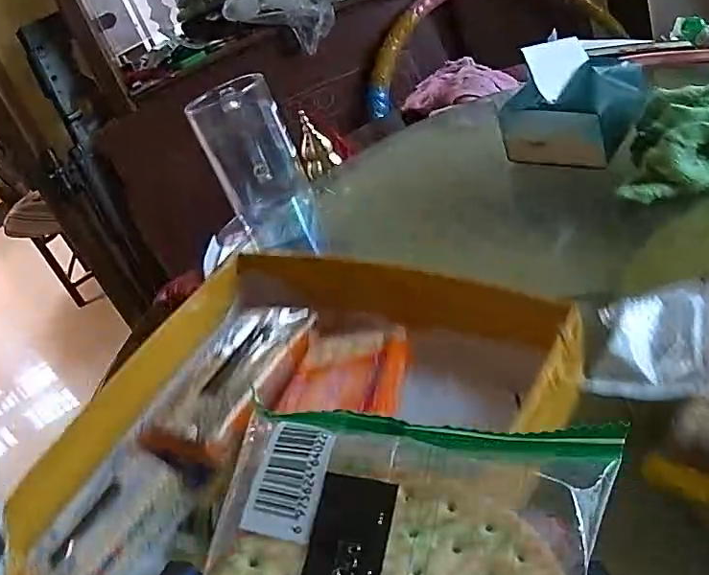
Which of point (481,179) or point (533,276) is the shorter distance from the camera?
point (533,276)
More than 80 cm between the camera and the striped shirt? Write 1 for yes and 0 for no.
No striped shirt visible
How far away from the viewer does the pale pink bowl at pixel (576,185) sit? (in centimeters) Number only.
Not in frame
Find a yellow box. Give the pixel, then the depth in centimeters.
(388,290), 31.3 cm
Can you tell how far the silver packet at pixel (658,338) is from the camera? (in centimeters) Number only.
24.8
